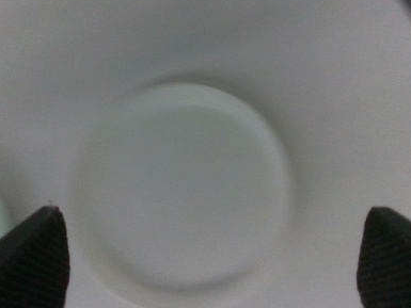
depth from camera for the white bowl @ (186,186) 0.408 metres
